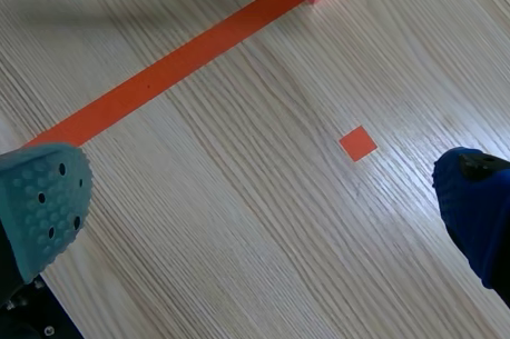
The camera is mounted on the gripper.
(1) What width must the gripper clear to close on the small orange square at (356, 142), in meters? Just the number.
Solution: 0.019
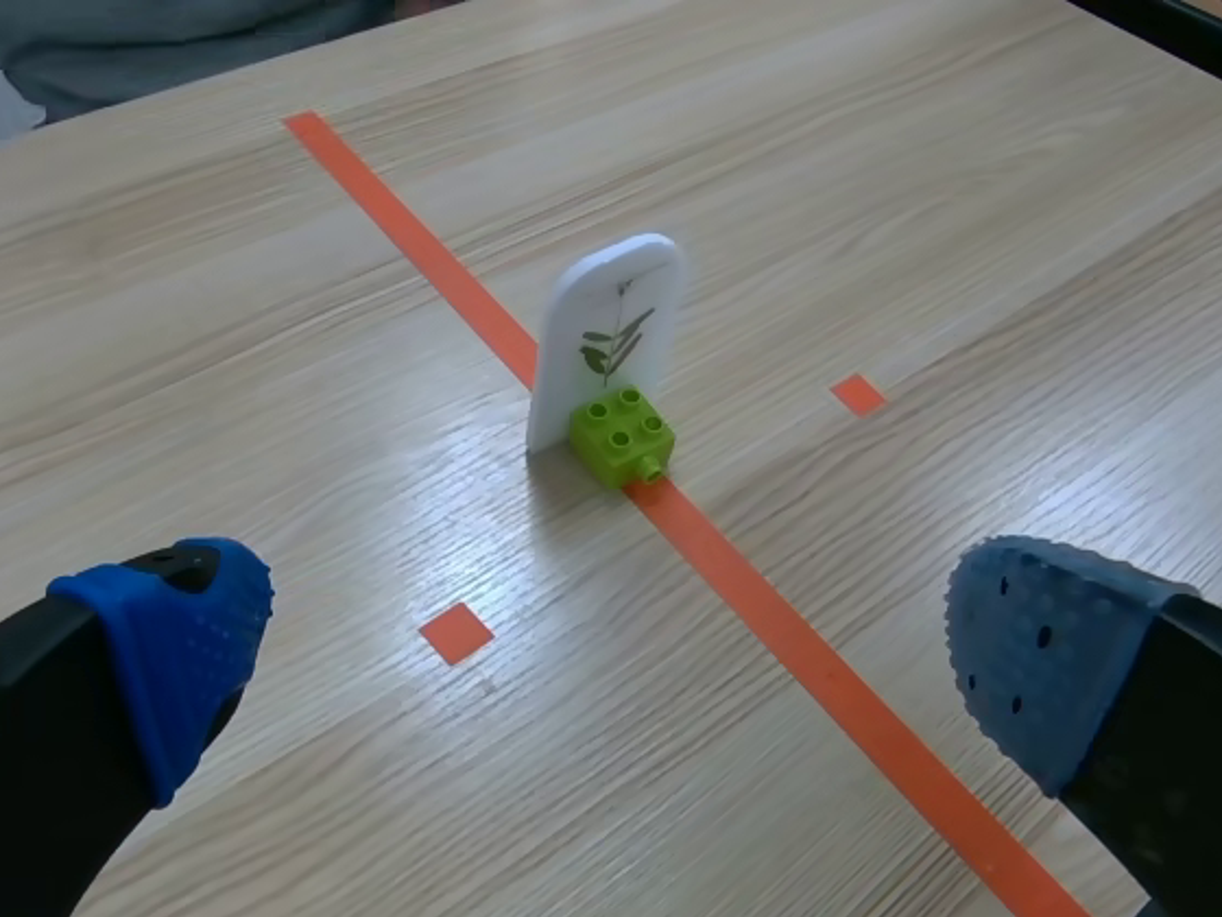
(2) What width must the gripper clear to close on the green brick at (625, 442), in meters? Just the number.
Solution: 0.034
